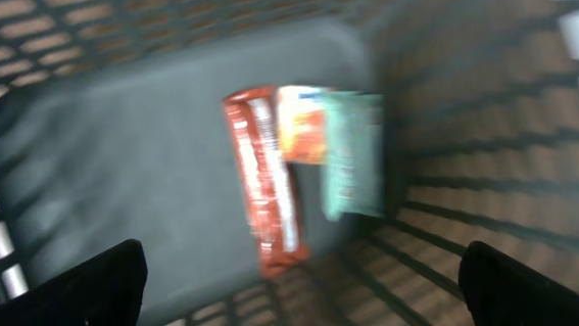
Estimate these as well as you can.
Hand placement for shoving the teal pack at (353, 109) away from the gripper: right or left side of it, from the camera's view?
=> Left.
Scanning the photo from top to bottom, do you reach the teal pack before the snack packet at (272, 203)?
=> Yes.
